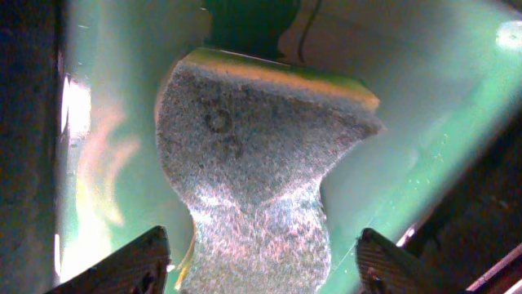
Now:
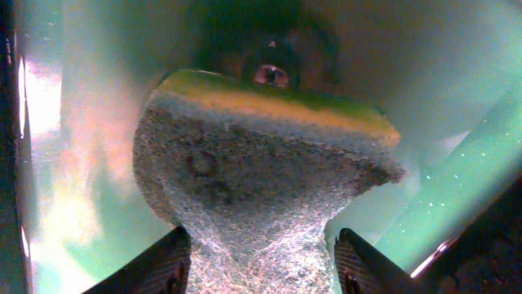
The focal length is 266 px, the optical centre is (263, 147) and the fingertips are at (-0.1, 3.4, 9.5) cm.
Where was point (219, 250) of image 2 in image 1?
[230, 205]
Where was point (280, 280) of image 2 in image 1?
[282, 235]
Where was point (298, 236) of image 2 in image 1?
[297, 192]
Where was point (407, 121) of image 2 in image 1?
[391, 99]
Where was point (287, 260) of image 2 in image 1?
[287, 217]
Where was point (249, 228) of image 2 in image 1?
[255, 178]
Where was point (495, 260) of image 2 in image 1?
[470, 219]
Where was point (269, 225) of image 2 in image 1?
[272, 176]
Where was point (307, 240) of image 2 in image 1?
[304, 197]
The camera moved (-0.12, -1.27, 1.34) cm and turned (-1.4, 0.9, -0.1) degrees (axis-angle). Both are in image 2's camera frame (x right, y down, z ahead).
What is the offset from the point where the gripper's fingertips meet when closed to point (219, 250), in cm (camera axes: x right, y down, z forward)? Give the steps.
Same point in image 1: (230, 205)
Lens distortion: small
Without the rotation = (230, 205) rotated by (1.4, -0.9, 0.1) degrees = (226, 198)
Shift in y = 198 − 250 = -52 px
Pixels from centre = 198 − 147 = 51 px
Depth = (focal length × move down − pixels from centre × move ahead) ÷ shift = (266 × (-1.27) − 51 × 1.34) ÷ (-52) = (-337.82 − 68.34) ÷ (-52) = -406.16 ÷ (-52) = 7.8 cm
Right of the camera = (x − centre x) × depth ÷ focal length = (219 − 263) × 7.8 ÷ 266 = -1.3 cm
Down from the camera = (y − centre y) × depth ÷ focal length = (250 − 147) × 7.8 ÷ 266 = 3.0 cm
From the fingertips = (right, down, depth) − fingertips = (-1.3, 3.0, 7.8) − (-0.1, 3.4, 9.5) = (-1.2, -0.4, -1.7) cm
Between the fingers? maybe
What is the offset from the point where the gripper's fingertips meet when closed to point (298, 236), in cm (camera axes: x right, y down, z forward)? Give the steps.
Same point in image 1: (297, 192)
Lens distortion: small
Without the rotation = (297, 192) rotated by (1.4, -0.9, 0.1) degrees = (293, 185)
Shift in y = 185 − 236 = -51 px
Pixels from centre = 185 − 147 = 38 px
Depth = (focal length × move down − pixels from centre × move ahead) ÷ shift = (266 × (-1.27) − 38 × 1.34) ÷ (-51) = (-337.82 − 50.92) ÷ (-51) = -388.74 ÷ (-51) = 7.6 cm
Right of the camera = (x − centre x) × depth ÷ focal length = (298 − 263) × 7.6 ÷ 266 = 1.0 cm
Down from the camera = (y − centre y) × depth ÷ focal length = (236 − 147) × 7.6 ÷ 266 = 2.5 cm
From the fingertips = (right, down, depth) − fingertips = (1.0, 2.5, 7.6) − (-0.1, 3.4, 9.5) = (1.1, -0.9, -1.9) cm
Between the fingers? maybe
